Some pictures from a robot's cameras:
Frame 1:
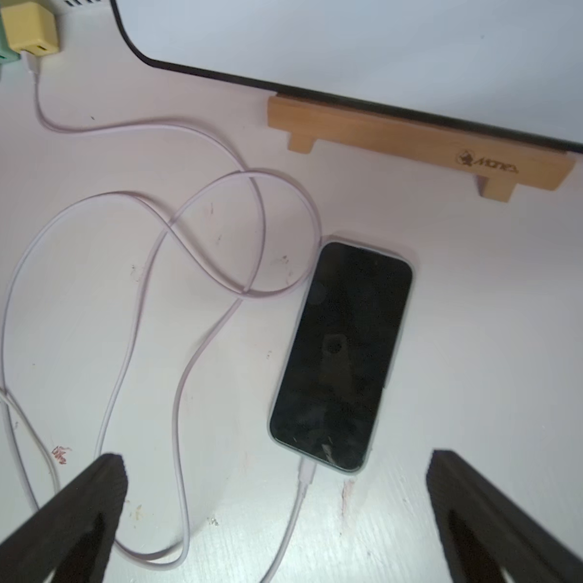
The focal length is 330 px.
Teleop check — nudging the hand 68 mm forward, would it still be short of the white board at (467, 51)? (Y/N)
Y
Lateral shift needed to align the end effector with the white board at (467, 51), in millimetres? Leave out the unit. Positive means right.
108
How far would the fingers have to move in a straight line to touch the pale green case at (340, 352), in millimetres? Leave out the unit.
153
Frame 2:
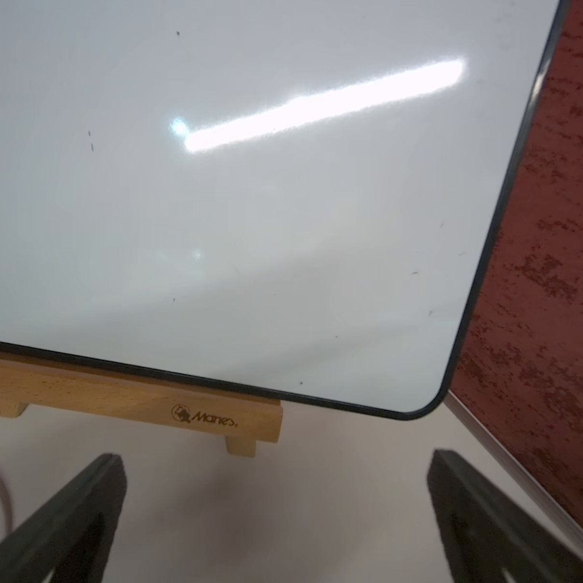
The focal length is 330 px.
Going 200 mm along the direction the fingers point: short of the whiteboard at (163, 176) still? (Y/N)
N
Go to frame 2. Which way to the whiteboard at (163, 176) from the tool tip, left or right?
left
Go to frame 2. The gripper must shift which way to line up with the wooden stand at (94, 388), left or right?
left
